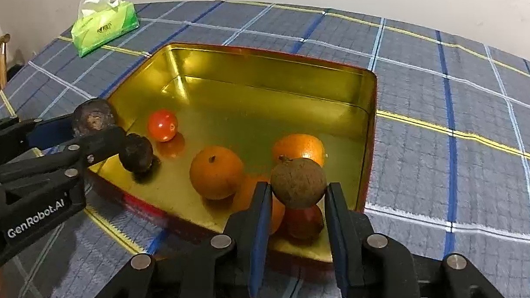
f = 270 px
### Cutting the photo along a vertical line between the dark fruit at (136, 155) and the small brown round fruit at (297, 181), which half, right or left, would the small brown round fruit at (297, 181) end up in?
right

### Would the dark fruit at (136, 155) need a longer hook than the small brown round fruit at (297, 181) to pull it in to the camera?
yes

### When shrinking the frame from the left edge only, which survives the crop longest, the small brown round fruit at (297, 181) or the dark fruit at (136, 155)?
the small brown round fruit

